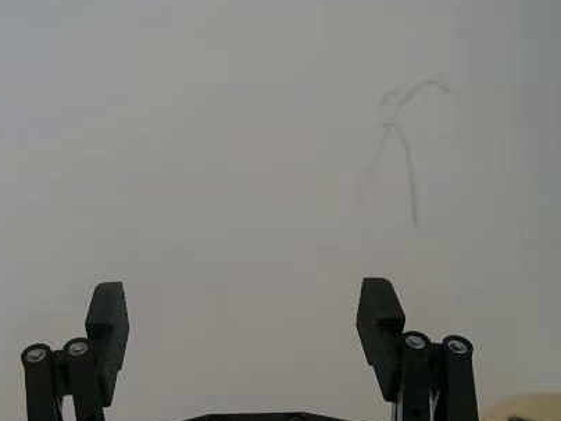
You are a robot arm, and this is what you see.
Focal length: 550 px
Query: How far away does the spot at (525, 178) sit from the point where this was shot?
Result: Approx. 68.7 cm.
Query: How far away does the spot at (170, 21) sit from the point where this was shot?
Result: Approx. 43.9 cm.
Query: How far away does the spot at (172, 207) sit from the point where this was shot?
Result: Approx. 43.2 cm.
